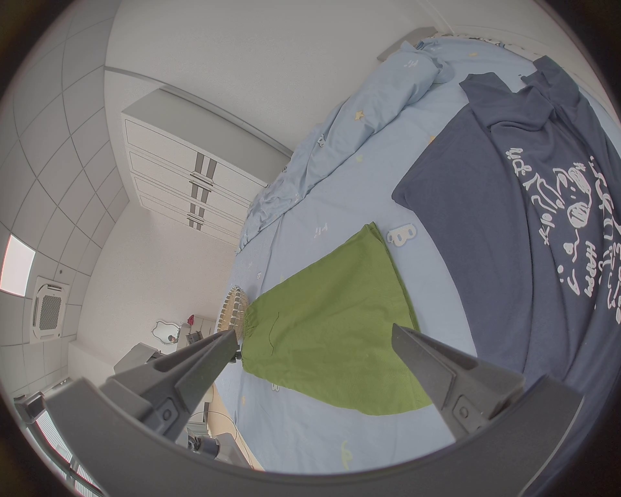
So is the spot at pixel x=249, y=192 further from the camera than 700 millimeters, would you say? Reply YES or NO. -> YES
how far between the spot at pixel x=353, y=382 and the spot at pixel x=204, y=291
I need it in mm. -> 3342 millimeters
What is the depth value of the spot at pixel x=204, y=291? I need it in mm. -> 2777 millimeters
Camera-wise, the spot at pixel x=293, y=225 or the spot at pixel x=263, y=98, which is closer? -> the spot at pixel x=293, y=225
